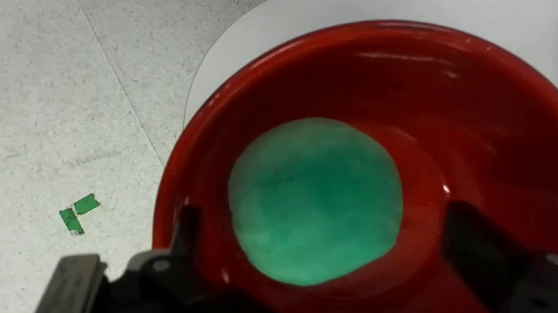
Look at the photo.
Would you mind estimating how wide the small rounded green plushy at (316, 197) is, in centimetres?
6.1 centimetres.
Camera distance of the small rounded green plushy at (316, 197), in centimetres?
14.9 centimetres.
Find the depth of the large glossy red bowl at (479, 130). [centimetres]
16.4 centimetres.
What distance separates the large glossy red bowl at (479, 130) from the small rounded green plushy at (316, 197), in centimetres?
6.9 centimetres.
